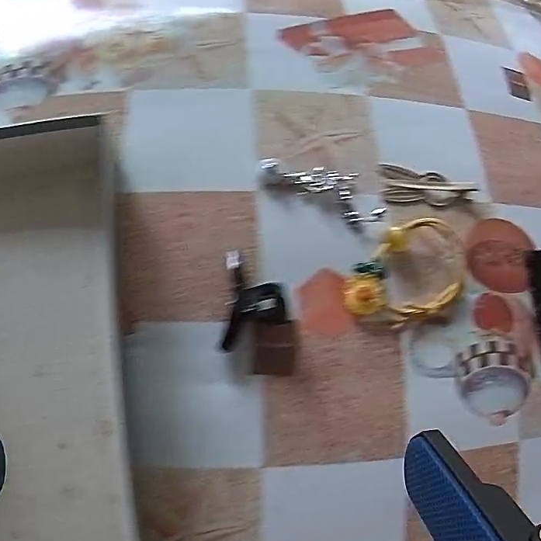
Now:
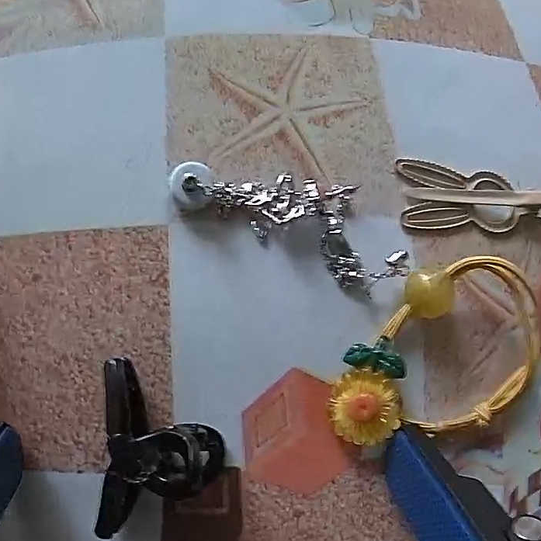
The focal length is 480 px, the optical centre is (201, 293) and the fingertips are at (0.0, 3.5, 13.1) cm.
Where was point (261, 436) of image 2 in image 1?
[306, 303]
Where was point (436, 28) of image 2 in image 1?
[408, 89]
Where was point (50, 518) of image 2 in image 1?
[180, 352]
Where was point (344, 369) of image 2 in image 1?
[354, 273]
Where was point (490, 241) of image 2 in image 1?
[434, 210]
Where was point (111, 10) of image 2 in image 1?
[215, 68]
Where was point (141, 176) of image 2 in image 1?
[241, 164]
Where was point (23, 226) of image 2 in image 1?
[173, 186]
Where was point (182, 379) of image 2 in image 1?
[265, 270]
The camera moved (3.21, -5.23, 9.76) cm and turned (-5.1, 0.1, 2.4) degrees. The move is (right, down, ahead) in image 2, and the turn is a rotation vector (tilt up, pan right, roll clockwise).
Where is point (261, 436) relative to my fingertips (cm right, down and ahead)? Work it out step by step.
In image 1: (306, 303)
Lens distortion: small
Corrected for the turn = (306, 303) rotated by (5.1, -0.1, -2.4) degrees = (305, 256)
Disparity in y = 256 - 436 = -180 px
Pixels from centre = 256 - 293 = -37 px
Depth = (focal length · move down - pixels from centre · move ahead) / disparity = (480 · (-5.23) - (-37) · 9.76) / (-180) = (-2510.4 - (-361.12)) / (-180) = -2149.28 / (-180) = 11.9 cm
Right of the camera ≈ 1.5 cm
Down from the camera ≈ 3.7 cm
From the fingertips = (right, down, depth) - fingertips = (1.5, 3.7, 11.9) - (0.0, 3.5, 13.1) = (1.5, 0.2, -1.2) cm
Is that point where the fingertips would close? yes
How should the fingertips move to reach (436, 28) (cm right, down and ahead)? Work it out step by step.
In image 1: (408, 89)
Lens distortion: too large to triangulate
Depth ≈ 13.6 cm
Right of the camera ≈ 8.3 cm
Down from the camera ≈ -9.4 cm
From the fingertips = (right, down, depth) - fingertips = (8.3, -9.4, 13.6) - (0.0, 3.5, 13.1) = (8.3, -12.9, 0.5) cm
Is that point where the fingertips would close? no
